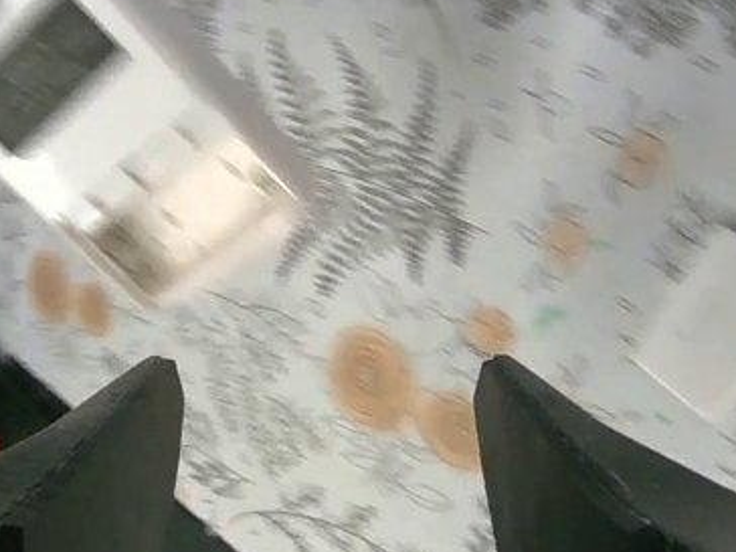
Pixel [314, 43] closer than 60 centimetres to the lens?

Yes.

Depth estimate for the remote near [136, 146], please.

17.7 centimetres.

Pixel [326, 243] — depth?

33.9 centimetres.

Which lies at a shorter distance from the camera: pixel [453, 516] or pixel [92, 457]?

Pixel [92, 457].

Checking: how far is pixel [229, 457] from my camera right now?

39.0 centimetres.

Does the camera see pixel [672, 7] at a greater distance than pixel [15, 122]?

Yes.

